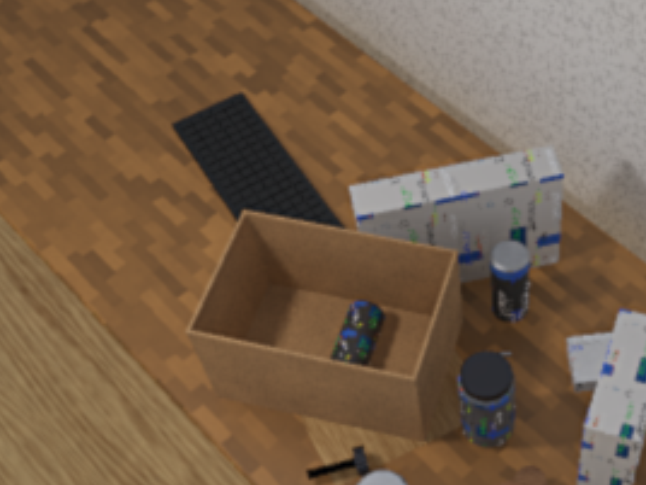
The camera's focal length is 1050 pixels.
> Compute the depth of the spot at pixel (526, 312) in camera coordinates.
Looks like 1.48 metres.
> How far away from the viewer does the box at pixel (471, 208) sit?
Close to 1.40 metres.
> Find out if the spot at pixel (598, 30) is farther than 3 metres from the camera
No.
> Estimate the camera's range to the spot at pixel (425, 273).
Somewhere near 1.43 metres.
